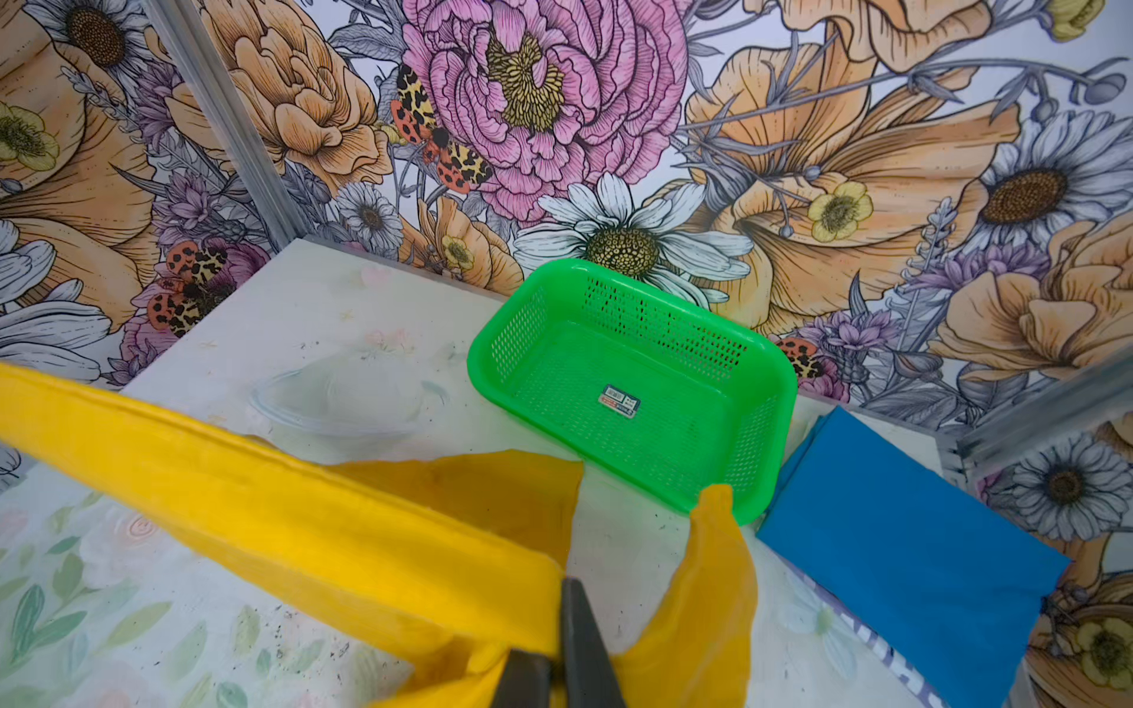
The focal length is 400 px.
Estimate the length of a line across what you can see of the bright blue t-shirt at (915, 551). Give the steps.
Real size ≈ 21.0 cm
Edge pixels: (859, 637), (958, 488)
Apparent size = √((958 − 859)² + (637 − 488)²) = 179 px
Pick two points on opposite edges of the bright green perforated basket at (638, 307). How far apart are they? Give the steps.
Real size ≈ 37.4 cm
Edge pixels: (507, 302), (781, 458)
Apparent size = √((781 − 507)² + (458 − 302)²) = 315 px
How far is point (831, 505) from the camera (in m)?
0.458
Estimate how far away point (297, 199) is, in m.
0.728
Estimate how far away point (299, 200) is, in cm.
73.0
